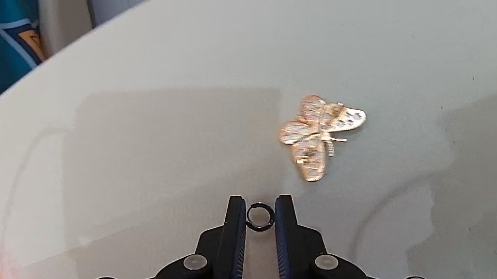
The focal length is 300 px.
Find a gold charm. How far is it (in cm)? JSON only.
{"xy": [308, 135], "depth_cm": 13.9}
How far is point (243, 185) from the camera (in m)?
0.139
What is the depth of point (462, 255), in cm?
12.6
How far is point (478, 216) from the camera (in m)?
0.129
